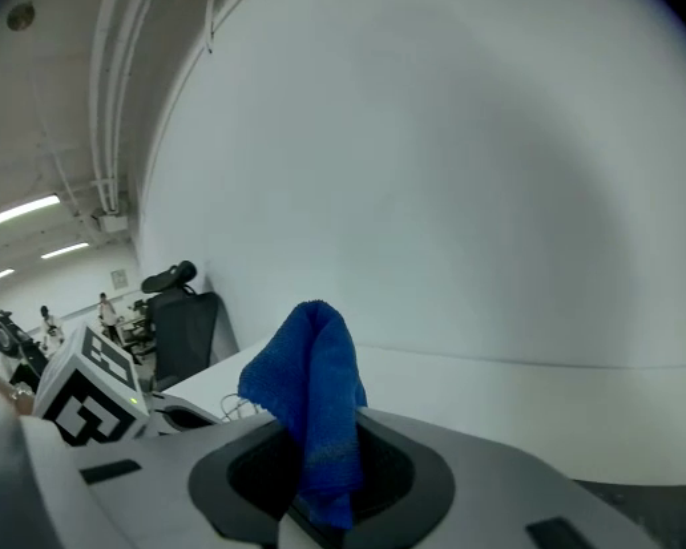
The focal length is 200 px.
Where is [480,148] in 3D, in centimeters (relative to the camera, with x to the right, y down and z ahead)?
(19.4, -18.2, 23.8)

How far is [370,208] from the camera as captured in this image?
35.9cm

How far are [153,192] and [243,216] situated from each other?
4.861ft

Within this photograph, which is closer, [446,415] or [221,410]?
[446,415]

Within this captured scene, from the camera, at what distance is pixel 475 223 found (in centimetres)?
26.9

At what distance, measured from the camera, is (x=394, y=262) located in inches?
14.08

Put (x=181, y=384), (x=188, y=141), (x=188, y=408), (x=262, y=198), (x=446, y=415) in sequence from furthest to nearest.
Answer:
(x=188, y=141), (x=262, y=198), (x=181, y=384), (x=446, y=415), (x=188, y=408)

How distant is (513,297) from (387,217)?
9.29 inches

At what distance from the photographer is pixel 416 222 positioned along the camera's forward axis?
32.0 cm

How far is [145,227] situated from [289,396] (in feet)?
8.40

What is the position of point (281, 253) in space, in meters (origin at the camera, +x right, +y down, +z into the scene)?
(-0.161, -0.058, 0.514)

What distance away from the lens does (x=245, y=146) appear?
19.54 inches

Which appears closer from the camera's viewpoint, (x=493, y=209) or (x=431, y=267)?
(x=493, y=209)

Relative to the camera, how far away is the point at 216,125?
559mm

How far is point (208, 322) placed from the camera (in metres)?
0.76

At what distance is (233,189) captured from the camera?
0.57 m

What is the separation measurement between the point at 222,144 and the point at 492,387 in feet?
2.98

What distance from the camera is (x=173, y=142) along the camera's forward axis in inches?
32.50

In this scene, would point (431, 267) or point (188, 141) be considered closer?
point (431, 267)

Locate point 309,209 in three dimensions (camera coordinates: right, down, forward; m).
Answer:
(-0.073, -0.145, 0.436)

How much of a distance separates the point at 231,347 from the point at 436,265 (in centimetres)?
94.7

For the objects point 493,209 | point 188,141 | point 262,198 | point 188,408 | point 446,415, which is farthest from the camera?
point 188,141

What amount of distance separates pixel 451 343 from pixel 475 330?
0.05 meters
